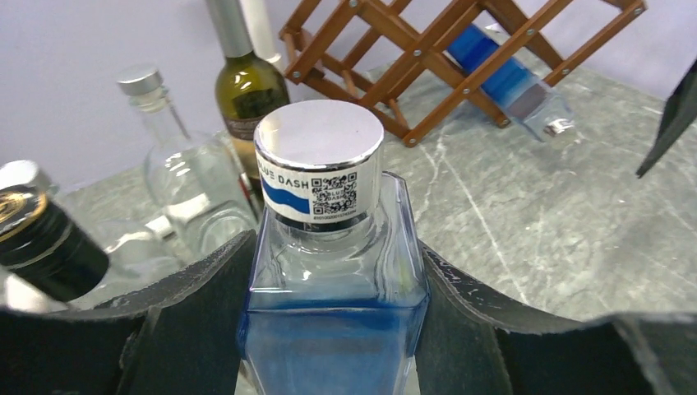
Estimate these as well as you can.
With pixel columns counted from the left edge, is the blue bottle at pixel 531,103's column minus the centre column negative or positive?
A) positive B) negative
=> A
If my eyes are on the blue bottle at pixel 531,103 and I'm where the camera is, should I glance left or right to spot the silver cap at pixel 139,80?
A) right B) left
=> B
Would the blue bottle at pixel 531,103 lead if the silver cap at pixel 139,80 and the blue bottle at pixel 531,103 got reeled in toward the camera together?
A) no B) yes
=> A
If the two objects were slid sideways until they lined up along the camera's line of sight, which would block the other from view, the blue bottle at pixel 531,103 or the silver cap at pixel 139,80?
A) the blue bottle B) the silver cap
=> B
